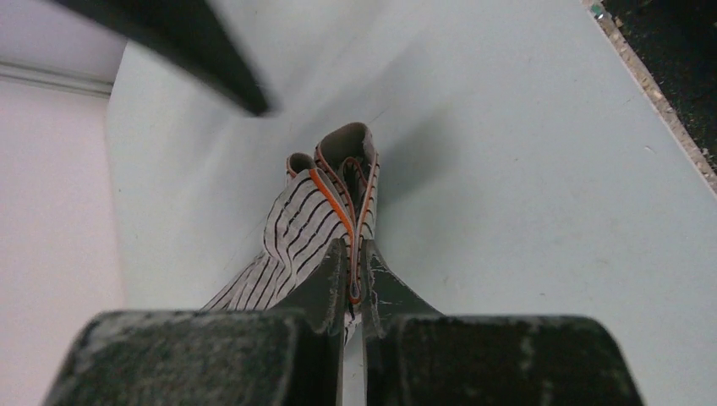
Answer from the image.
Depth to the point at 410,271, please. Roughly is fine. Spell it out.
=> nineteen centimetres
The point at 294,188 is how far from the camera? Roughly is fine. Spell it out.
=> sixteen centimetres
Distance from the point at 418,252 to the point at 107,166? Roughly is fine. Spell it out.
=> seventy-one centimetres
So how far away from us is the point at 107,166 in this picture? Roughly is fine. Spell it out.
=> sixty-seven centimetres
So how far away from us is the point at 600,37 in this picture? Roughly is fine. Spell it out.
=> thirteen centimetres
Quick one: depth of the point at 227,216? Roughly is fine. Spell it out.
=> thirty-three centimetres
What is the Euclidean distance between the point at 600,37 and the point at 410,271? Roughly is fine. Spell it out.
=> thirteen centimetres
How far do you reckon the point at 227,216 is from the point at 294,188? Roughly is fine. Spell it out.
=> twenty centimetres
